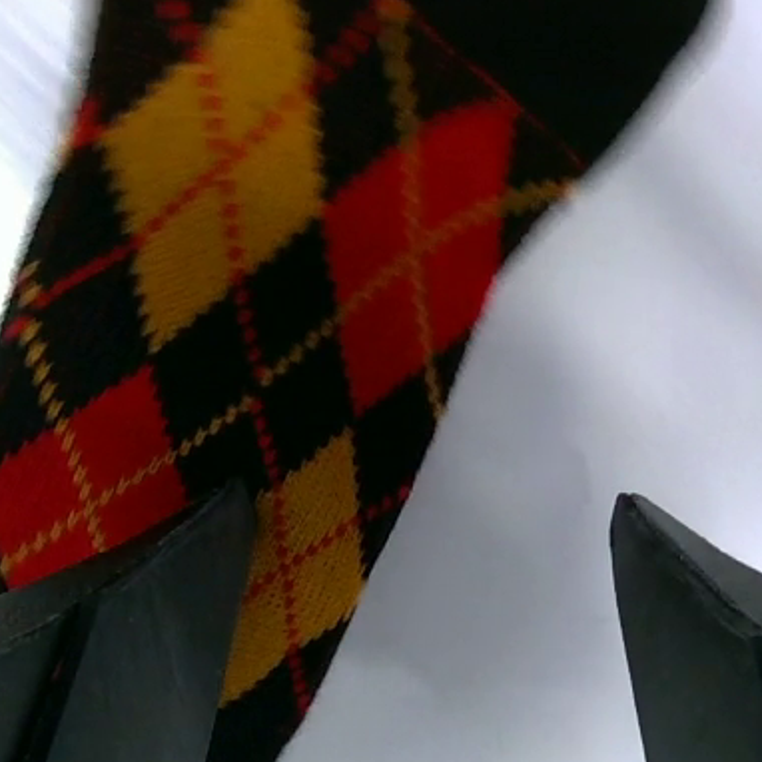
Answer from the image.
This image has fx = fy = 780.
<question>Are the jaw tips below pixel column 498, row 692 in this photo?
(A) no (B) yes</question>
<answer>(A) no</answer>
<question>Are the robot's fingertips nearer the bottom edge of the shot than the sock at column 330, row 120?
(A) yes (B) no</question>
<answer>(A) yes</answer>
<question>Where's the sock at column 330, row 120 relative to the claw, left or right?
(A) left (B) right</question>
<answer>(A) left</answer>
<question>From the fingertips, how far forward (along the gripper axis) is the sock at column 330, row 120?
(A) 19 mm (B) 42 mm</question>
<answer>(B) 42 mm</answer>
